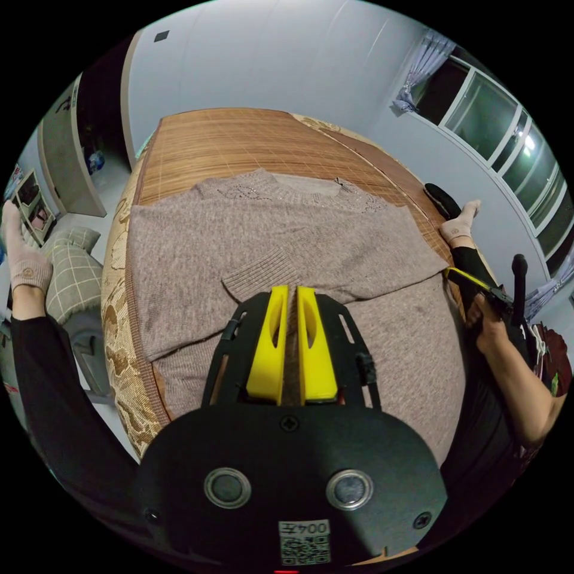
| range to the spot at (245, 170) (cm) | 31.0 |
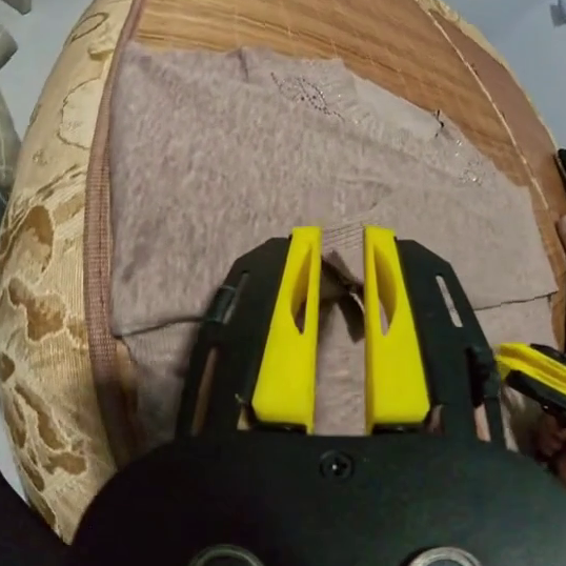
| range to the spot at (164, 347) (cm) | 17.0 |
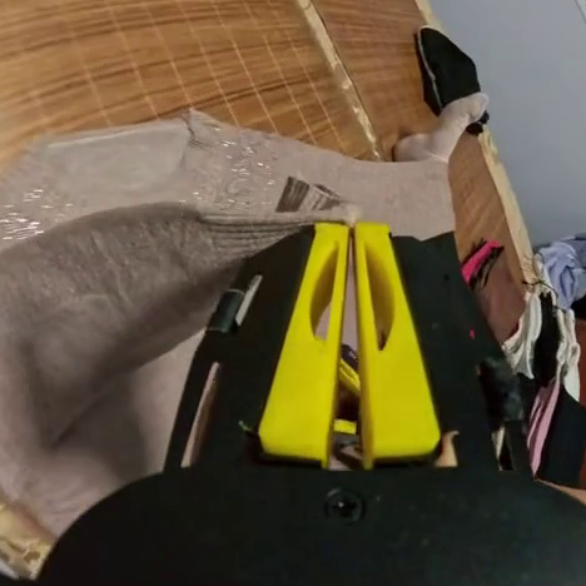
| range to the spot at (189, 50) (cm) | 44.0 |
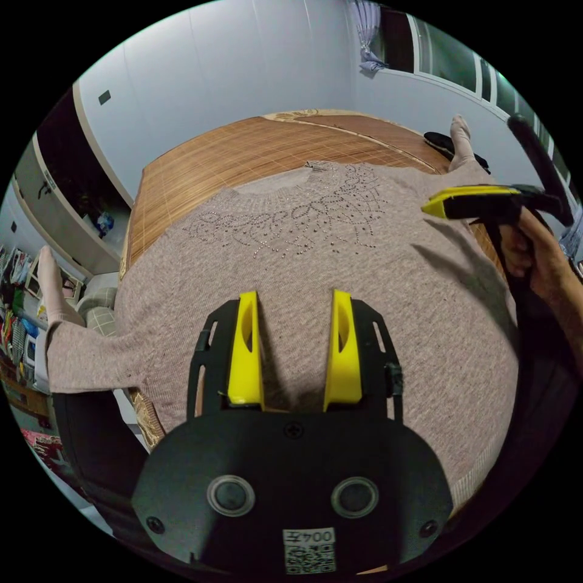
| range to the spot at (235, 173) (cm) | 36.3 |
